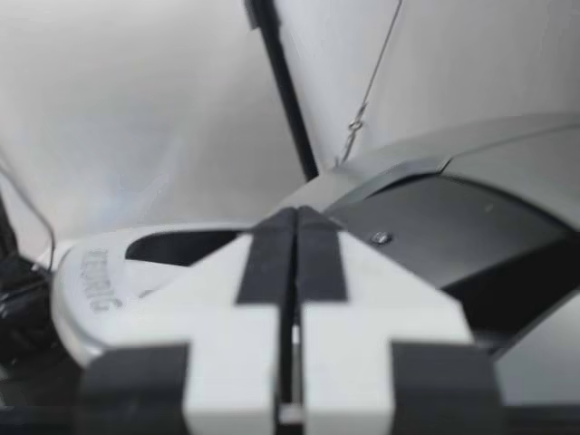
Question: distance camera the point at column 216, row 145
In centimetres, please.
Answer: around 85 centimetres

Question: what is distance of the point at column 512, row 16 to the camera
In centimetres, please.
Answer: around 37 centimetres

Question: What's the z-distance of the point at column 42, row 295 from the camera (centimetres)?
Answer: around 59 centimetres

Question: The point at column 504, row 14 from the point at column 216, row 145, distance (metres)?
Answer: around 0.53 metres

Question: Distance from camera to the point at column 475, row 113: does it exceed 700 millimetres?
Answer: no

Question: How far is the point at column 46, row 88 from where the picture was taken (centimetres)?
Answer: around 80 centimetres

